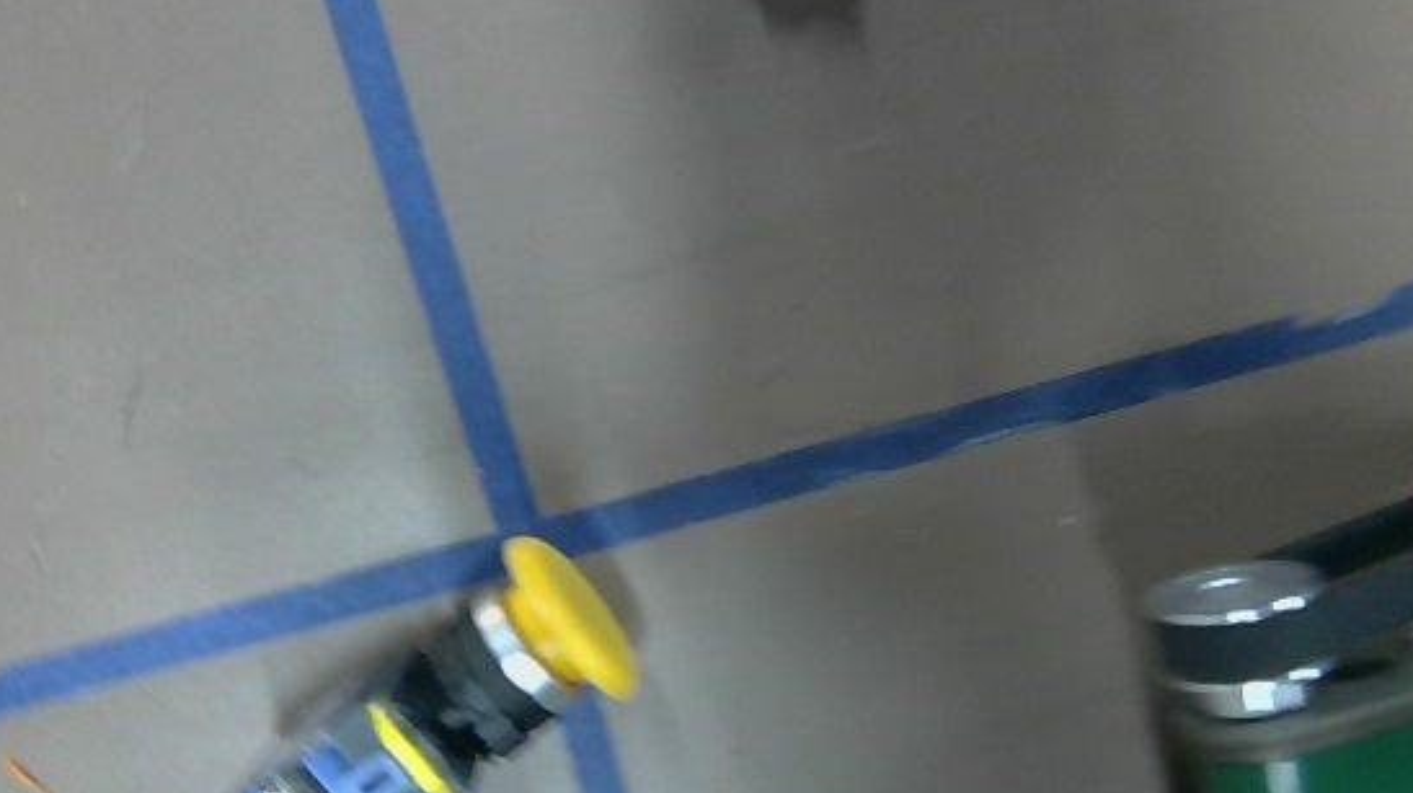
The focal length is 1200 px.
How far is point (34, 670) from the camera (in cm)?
25.7
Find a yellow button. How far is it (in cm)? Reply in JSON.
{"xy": [561, 616], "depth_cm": 22.6}
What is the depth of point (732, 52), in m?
0.244
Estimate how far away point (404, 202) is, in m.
0.245
